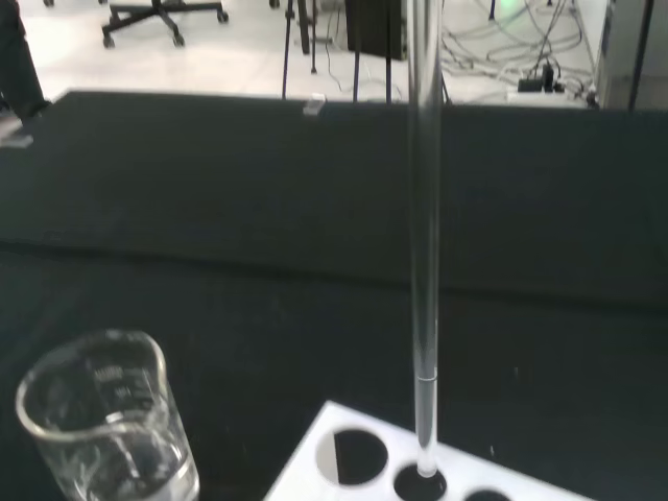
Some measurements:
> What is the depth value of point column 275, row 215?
About 58.5 cm
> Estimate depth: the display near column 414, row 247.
The camera can't see the display from here.
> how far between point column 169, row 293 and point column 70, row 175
About 24.5 cm
